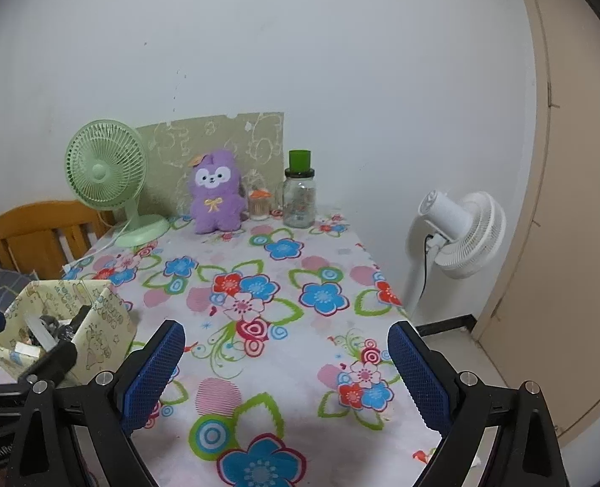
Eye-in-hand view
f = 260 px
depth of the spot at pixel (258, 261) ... 50.7 cm
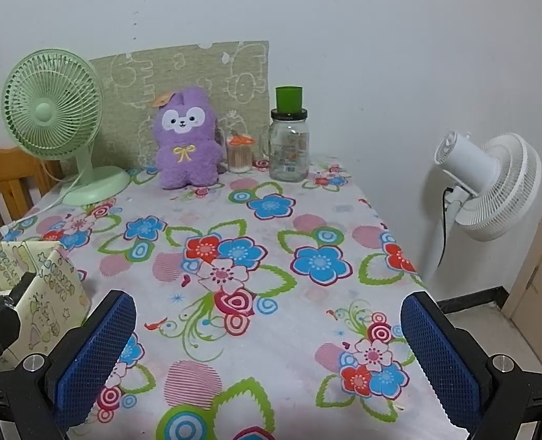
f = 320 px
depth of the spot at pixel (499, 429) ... 4.4 cm
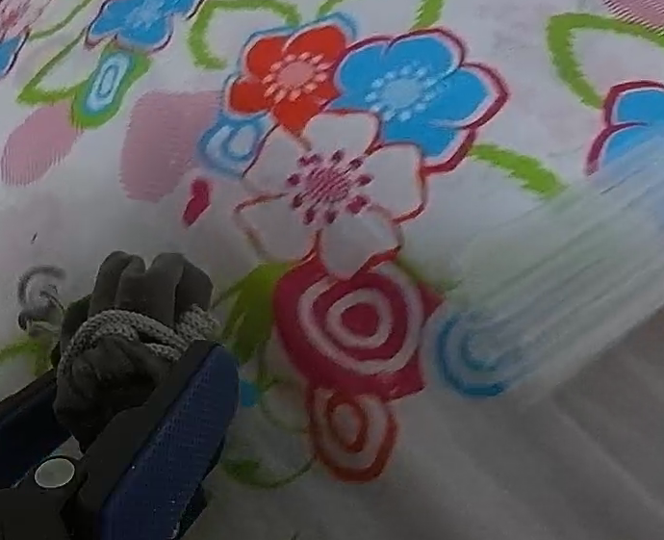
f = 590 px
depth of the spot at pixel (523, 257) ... 17.1 cm
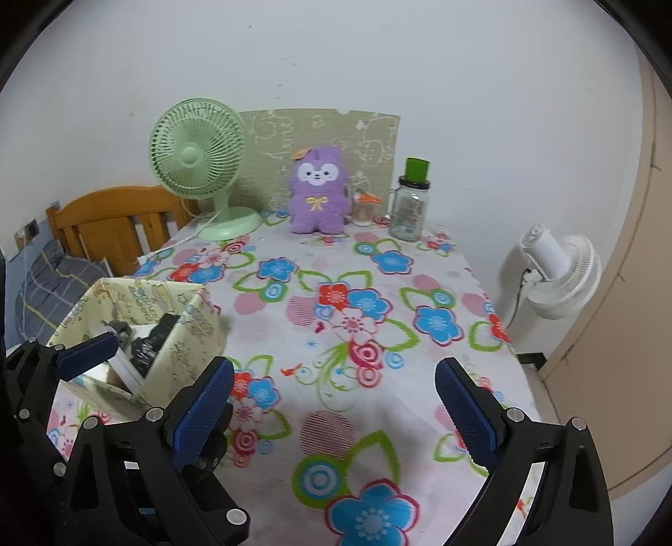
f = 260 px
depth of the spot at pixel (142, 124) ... 49.9 cm
